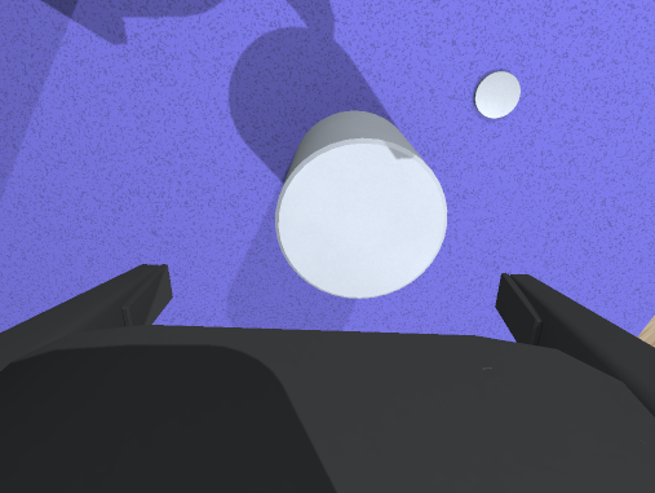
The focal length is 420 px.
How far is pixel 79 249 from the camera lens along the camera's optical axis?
23.5 centimetres

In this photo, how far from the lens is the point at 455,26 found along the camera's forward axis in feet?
0.609

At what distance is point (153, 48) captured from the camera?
0.191 metres

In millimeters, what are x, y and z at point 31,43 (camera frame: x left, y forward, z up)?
(136, 191, 93)

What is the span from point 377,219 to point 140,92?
0.135m

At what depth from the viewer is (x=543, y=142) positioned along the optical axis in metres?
0.207

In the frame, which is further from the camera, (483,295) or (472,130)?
(483,295)

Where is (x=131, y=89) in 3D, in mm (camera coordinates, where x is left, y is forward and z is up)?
(94, 199, 74)

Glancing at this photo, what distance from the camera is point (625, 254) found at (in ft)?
0.760

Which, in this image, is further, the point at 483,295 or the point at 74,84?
the point at 483,295

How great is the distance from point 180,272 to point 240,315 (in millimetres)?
44

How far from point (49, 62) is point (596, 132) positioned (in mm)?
263

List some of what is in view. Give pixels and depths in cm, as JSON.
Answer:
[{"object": "coin", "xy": [496, 95], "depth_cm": 19.6}, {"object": "cylinder", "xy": [359, 208], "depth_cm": 14.6}]

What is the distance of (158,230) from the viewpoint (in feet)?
0.754

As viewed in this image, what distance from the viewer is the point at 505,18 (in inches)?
7.25

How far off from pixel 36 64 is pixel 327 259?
0.168 m

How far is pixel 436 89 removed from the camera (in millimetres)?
197
